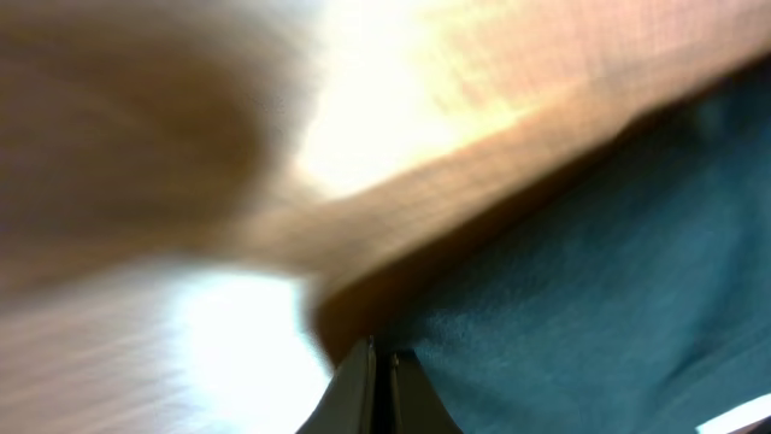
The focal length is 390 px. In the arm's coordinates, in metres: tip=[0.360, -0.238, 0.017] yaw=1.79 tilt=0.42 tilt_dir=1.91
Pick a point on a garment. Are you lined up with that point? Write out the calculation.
Garment: pixel (593, 332)
Spot straight below the gripper: (349, 299)
Error right in the picture ≈ 0.100 m
Error up in the picture ≈ -0.037 m
Picture right, in the arm's axes = (cos(yaw), sin(yaw)) = (cos(1.79), sin(1.79)) = (-0.217, 0.976)
Picture up, in the arm's axes = (-sin(yaw), cos(yaw)) = (-0.976, -0.217)
Move = error right · picture right + error up · picture up = 0.100 · (-0.217, 0.976) + (-0.037) · (-0.976, -0.217) = (0.014, 0.106) m
New position = tip + move = (0.360, -0.238) + (0.014, 0.106) = (0.374, -0.132) m
Distance to move = √(0.014² + 0.106²) = 0.107 m
Lined up (within 0.02 m)? 0.107 ≥ 0.02, so no
